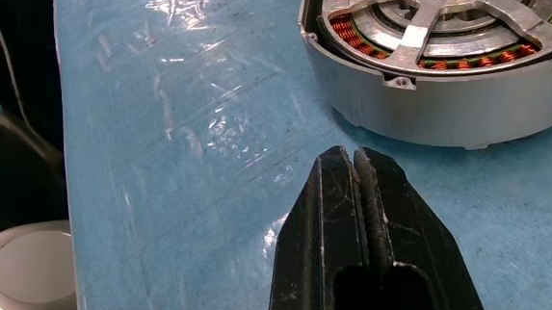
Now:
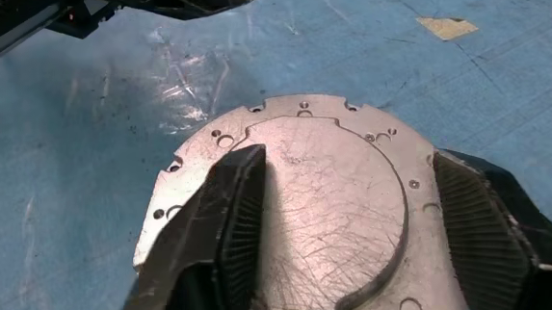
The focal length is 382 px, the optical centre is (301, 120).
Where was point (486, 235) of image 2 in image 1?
on the gripper
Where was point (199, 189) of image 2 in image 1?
on the gripper
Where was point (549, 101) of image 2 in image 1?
out of view
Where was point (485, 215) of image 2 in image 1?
on the gripper
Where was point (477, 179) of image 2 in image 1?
on the gripper
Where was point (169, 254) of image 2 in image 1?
on the gripper
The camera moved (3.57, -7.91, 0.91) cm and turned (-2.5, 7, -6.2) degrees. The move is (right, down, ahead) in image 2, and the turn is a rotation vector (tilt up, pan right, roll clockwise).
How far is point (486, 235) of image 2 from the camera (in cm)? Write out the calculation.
Match in image 1: it moves with the camera, so can't triangulate
Depth by eye ≈ 7.5 cm
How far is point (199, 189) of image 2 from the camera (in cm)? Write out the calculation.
Match in image 1: it moves with the camera, so can't triangulate
Depth by eye ≈ 7.9 cm
